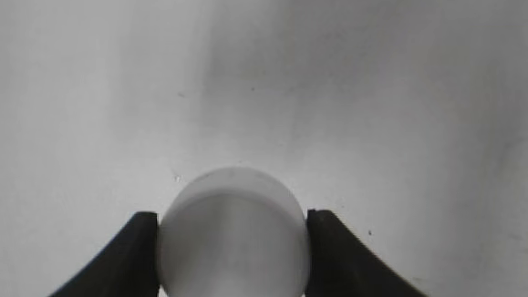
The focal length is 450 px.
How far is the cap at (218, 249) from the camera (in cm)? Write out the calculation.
Physical size: about 3.5 cm
Opposite edges: (157, 249), (308, 249)
Size in pixels = 308 - 157 = 151 px
Distance = focal length * physical size / size in pixels = 450 * 3.5 / 151 = 10.4 cm
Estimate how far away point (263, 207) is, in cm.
9.8
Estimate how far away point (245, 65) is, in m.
0.151
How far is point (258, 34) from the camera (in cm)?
14.8
